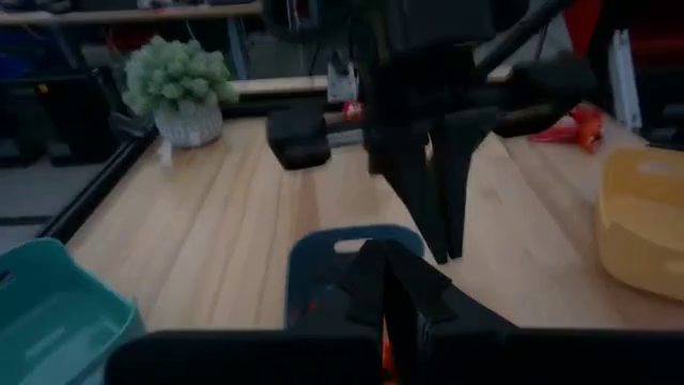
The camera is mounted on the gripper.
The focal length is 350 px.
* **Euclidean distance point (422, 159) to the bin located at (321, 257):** 5 in
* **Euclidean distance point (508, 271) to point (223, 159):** 15 in
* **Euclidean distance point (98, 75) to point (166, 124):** 77 in
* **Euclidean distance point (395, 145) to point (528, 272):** 8 in
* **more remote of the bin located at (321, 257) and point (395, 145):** the bin located at (321, 257)
